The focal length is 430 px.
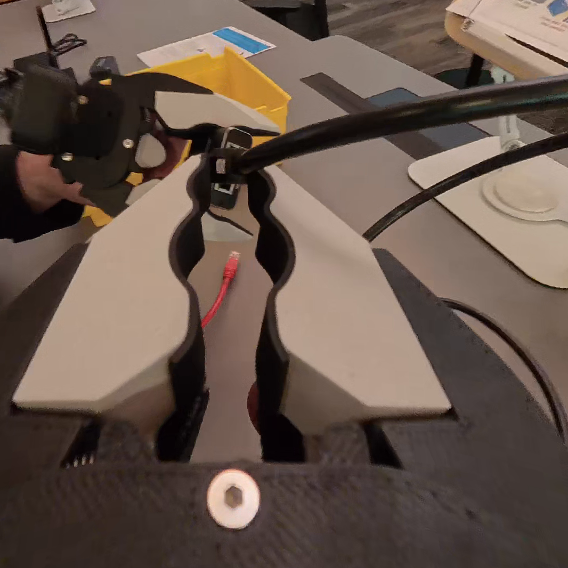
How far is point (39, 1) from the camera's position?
1371 millimetres

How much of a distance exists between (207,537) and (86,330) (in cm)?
3.9

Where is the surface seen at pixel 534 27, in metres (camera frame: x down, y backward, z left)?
(-0.238, -0.387, -0.228)

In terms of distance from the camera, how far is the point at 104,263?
8.6 centimetres

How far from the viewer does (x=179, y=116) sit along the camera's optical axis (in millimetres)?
276

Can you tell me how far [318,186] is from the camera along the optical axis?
551 mm

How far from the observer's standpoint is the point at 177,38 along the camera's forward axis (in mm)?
1025

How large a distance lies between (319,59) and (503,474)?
0.867m

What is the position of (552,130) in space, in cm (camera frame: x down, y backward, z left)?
(-63.4, -176.8, -105.7)

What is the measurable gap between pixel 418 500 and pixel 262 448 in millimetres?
317

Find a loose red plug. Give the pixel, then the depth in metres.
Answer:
(231, 264), 0.456 metres

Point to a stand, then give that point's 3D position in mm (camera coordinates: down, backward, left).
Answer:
(552, 51), at (-203, -366, -228)

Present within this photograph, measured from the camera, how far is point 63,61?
38.63 inches

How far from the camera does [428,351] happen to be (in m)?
0.078

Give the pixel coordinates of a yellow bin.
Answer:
(246, 81)

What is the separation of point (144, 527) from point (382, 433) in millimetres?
34

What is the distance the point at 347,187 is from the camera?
547mm

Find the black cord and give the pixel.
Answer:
(440, 103)

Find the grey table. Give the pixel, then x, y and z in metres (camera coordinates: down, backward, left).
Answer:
[488,296], at (0.004, -0.439, -0.188)
